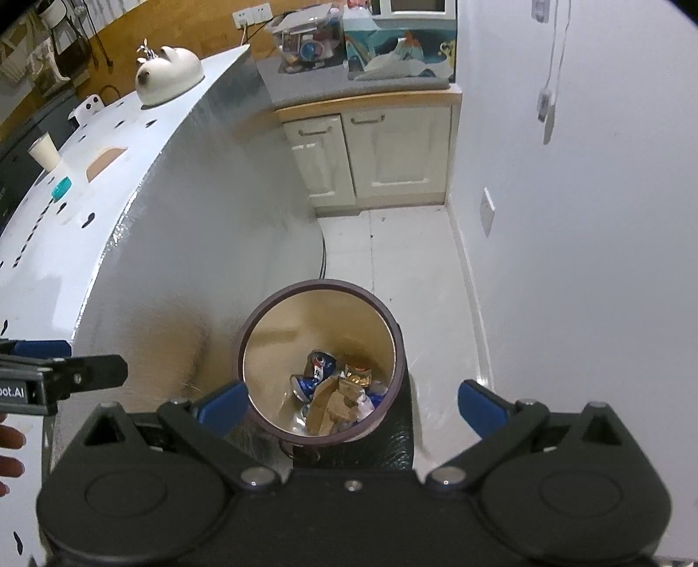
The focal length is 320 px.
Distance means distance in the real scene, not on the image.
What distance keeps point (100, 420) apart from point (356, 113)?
1.019 metres

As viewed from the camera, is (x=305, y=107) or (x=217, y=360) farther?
(x=305, y=107)

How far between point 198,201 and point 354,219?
86.4cm

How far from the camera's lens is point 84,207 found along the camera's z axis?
34.6cm

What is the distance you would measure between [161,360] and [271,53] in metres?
1.397

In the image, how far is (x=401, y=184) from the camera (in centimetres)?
115.6

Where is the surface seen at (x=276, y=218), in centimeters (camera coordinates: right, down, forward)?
(-19.7, -20.7, 76.9)

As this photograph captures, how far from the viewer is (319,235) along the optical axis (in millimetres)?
1155

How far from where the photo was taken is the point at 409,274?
111.1 cm

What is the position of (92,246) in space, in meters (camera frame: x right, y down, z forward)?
(-0.313, -0.066, 0.286)

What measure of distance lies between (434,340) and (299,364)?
0.492m

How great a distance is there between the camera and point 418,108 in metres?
0.861

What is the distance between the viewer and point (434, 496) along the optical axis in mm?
50

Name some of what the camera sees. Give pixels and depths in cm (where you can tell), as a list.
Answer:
- cat-shaped ceramic dome (168, 74): 45.3 cm
- cream cabinet (371, 157): 104.3 cm
- paper cup (45, 151)

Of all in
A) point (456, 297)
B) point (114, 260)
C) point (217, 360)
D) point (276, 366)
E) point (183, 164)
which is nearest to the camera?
point (114, 260)

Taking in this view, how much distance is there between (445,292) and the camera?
41.68 inches

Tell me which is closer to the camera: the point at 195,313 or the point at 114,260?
the point at 114,260

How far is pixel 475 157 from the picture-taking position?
2.598 feet
